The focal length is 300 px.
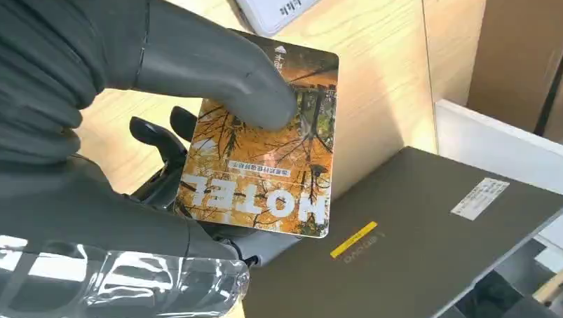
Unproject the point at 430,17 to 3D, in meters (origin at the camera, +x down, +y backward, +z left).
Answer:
(-0.189, -0.402, -0.199)

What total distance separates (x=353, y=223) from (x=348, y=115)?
0.154 metres

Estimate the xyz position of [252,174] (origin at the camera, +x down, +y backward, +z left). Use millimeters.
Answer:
(6, -114, 11)

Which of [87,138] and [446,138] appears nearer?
[87,138]

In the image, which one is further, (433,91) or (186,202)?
(433,91)

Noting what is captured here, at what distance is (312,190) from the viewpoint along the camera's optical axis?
113mm

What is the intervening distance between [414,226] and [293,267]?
6.53 inches

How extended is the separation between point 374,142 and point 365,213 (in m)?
0.125

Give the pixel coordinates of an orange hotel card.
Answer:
(265, 164)

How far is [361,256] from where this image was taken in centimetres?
36.8

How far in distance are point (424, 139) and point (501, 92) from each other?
0.136 meters

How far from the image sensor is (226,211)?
0.108 metres

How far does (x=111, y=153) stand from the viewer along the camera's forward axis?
0.324m

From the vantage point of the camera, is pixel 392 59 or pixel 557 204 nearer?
pixel 557 204

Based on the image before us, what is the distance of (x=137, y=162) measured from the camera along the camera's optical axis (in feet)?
1.121

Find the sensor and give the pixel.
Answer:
[275, 5]

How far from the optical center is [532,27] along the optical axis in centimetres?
39.1

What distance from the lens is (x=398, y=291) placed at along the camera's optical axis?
305 mm

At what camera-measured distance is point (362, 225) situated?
0.412 meters
